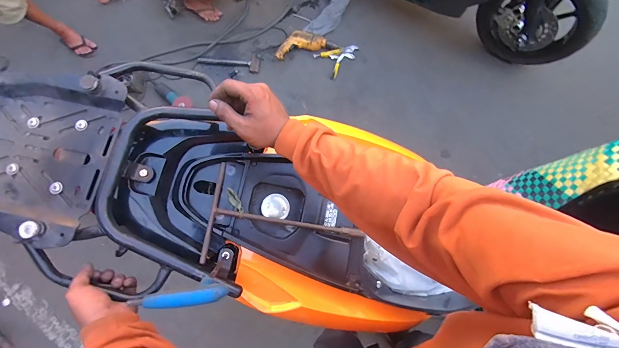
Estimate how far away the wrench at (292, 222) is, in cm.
55.5
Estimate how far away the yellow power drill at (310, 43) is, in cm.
152.0
